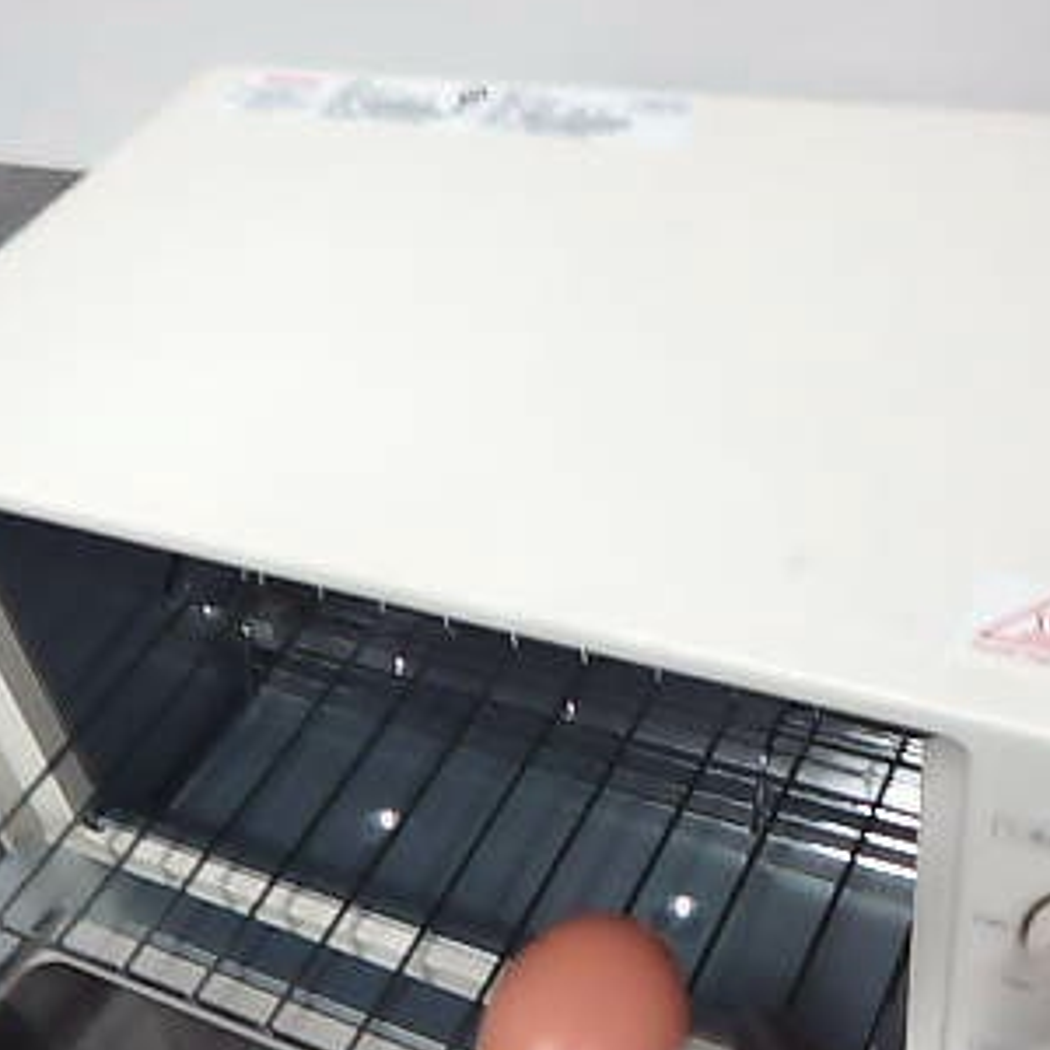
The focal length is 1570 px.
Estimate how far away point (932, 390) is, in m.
0.32
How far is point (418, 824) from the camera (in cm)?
51.2
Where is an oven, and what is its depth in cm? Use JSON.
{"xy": [743, 348], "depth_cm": 34.5}
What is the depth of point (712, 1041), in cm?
41.0
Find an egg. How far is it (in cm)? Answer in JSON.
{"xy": [586, 1044], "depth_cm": 33.8}
